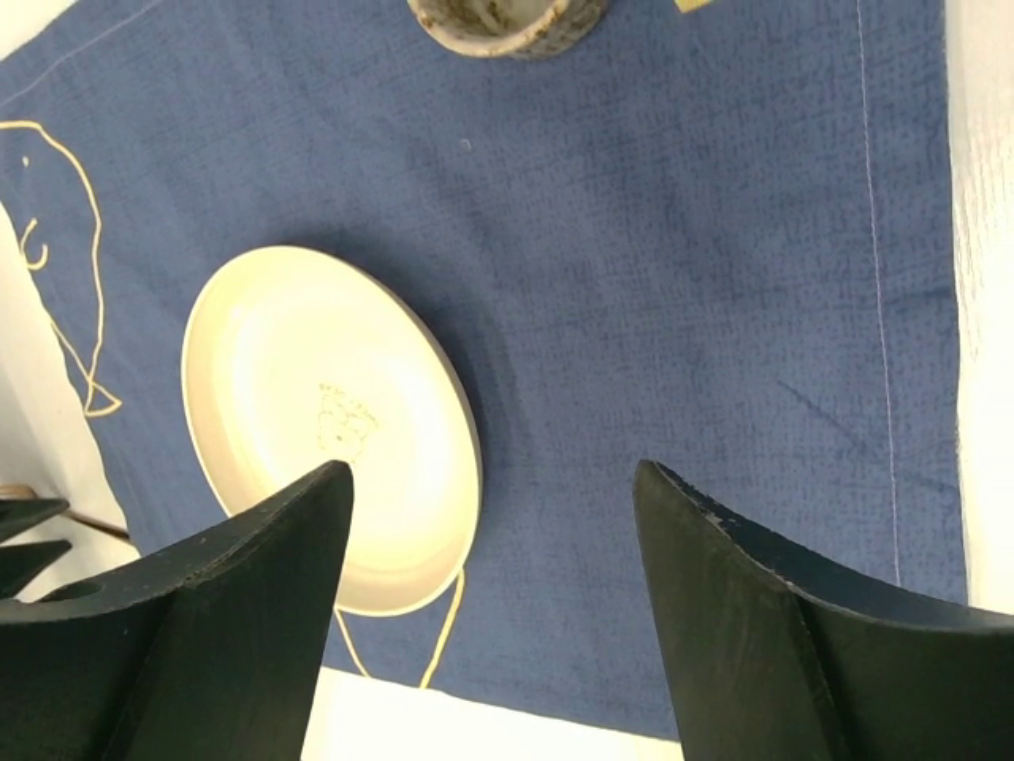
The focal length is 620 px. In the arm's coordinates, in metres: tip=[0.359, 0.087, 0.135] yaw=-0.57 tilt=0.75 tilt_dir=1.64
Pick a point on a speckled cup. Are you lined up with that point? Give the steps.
Speckled cup: pixel (469, 27)
Spot straight below the gripper: (636, 363)
Error right in the image ≈ -0.061 m
Error up in the image ≈ 0.120 m
Image right, in the arm's axes = (cos(yaw), sin(yaw)) = (cos(-0.57), sin(-0.57)) = (0.842, -0.540)
Image up, in the arm's axes = (-sin(yaw), cos(yaw)) = (0.540, 0.842)
Move = error right × image right + error up × image up = -0.061 × (0.842, -0.540) + 0.120 × (0.540, 0.842) = (0.013, 0.134) m
Goal = tip + move = (0.359, 0.087) + (0.013, 0.134) = (0.372, 0.221) m
Length of the move = √(0.013² + 0.134²) = 0.135 m
Lined up (within 0.02 m)? 0.135 ≥ 0.02, so no
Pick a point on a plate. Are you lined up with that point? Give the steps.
Plate: pixel (308, 368)
Spot straight below the gripper: (636, 363)
Error right in the image ≈ -0.177 m
Error up in the image ≈ -0.027 m
Image right, in the arm's axes = (cos(yaw), sin(yaw)) = (cos(-0.57), sin(-0.57)) = (0.842, -0.540)
Image up, in the arm's axes = (-sin(yaw), cos(yaw)) = (0.540, 0.842)
Move = error right × image right + error up × image up = -0.177 × (0.842, -0.540) + (-0.027) × (0.540, 0.842) = (-0.164, 0.073) m
Goal = tip + move = (0.359, 0.087) + (-0.164, 0.073) = (0.195, 0.160) m
Length of the move = √((-0.164)² + 0.073²) = 0.180 m
Lined up (within 0.02 m)? 0.180 ≥ 0.02, so no
